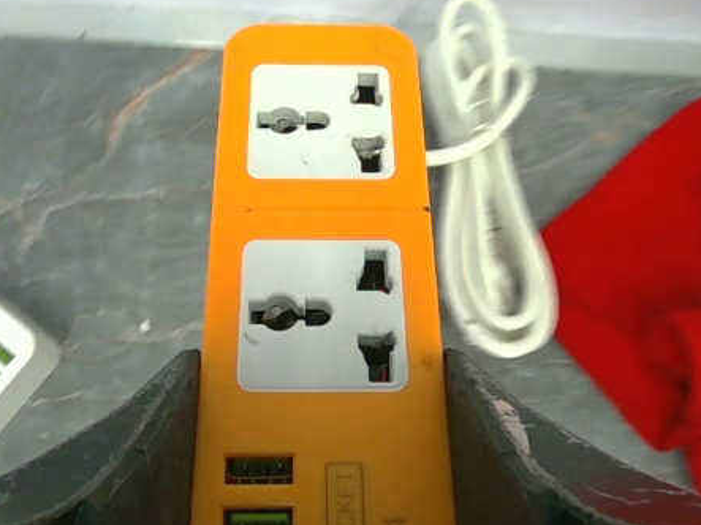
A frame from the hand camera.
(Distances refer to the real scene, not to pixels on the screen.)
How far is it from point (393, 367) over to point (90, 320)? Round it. Around 0.23 m.
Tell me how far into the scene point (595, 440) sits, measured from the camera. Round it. It's roughly 0.32 m from the lens.
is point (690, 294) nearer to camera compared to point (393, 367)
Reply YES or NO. NO
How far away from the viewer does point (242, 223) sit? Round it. About 0.14 m from the camera.
